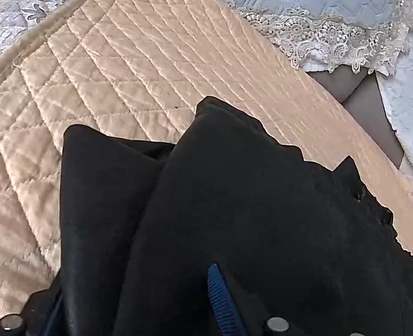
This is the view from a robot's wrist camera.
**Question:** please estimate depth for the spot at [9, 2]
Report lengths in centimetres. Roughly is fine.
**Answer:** 18cm.

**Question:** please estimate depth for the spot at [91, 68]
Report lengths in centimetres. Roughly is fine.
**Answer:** 17cm.

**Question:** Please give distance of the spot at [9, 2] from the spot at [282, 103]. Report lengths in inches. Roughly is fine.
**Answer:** 13in.

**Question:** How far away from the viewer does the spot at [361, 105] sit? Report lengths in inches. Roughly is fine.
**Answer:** 22in.

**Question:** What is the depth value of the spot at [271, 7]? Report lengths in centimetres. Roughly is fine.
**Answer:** 40cm.

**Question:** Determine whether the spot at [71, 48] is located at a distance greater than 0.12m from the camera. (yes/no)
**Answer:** Yes.

